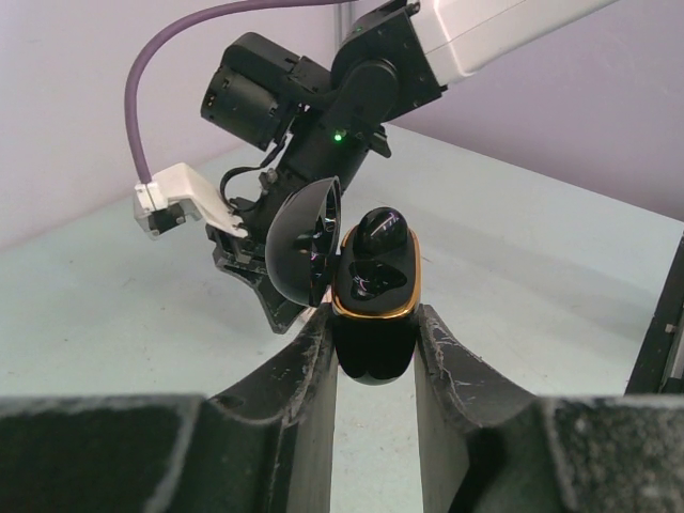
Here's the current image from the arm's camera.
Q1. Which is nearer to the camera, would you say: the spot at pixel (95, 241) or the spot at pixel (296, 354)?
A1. The spot at pixel (296, 354)

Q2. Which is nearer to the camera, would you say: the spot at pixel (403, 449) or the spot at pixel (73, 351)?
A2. The spot at pixel (403, 449)

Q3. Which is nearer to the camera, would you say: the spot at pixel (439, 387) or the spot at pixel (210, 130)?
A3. The spot at pixel (439, 387)

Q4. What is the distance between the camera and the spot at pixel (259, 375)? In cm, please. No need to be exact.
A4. About 9 cm

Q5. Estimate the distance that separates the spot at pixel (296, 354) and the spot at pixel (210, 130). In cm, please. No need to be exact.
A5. About 76 cm

